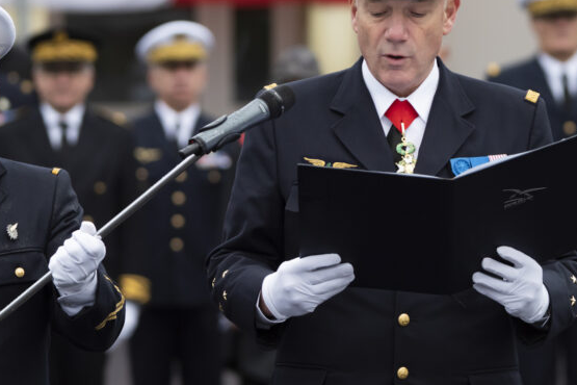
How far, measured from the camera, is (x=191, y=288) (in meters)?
15.7

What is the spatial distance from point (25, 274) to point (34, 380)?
0.93ft

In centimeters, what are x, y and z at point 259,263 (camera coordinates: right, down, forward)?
(-7, 17, 732)

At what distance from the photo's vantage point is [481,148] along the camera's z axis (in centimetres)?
737

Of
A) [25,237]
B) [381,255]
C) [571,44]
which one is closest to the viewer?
[381,255]

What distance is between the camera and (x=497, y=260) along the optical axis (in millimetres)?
6778

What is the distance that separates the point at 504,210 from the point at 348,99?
2.91 ft

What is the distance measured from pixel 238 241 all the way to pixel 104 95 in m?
19.8

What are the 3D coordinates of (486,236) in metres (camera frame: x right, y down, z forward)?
(0.43, 0.10, 6.67)

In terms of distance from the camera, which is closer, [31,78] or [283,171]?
[283,171]

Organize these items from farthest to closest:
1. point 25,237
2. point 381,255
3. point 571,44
point 571,44 → point 25,237 → point 381,255

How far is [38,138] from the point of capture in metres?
14.7

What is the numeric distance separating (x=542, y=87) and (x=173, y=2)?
32.5ft

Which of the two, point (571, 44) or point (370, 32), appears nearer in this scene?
point (370, 32)

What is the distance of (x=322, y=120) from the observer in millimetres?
7440

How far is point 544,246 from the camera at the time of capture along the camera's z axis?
6.96 metres

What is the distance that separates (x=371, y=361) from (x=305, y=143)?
59cm

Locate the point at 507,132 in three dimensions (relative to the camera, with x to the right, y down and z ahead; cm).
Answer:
(54, -15, 748)

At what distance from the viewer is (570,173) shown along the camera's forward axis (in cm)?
699

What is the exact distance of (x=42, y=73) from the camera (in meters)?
15.1

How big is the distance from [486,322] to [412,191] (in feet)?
2.70

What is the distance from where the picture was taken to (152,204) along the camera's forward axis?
52.7 ft
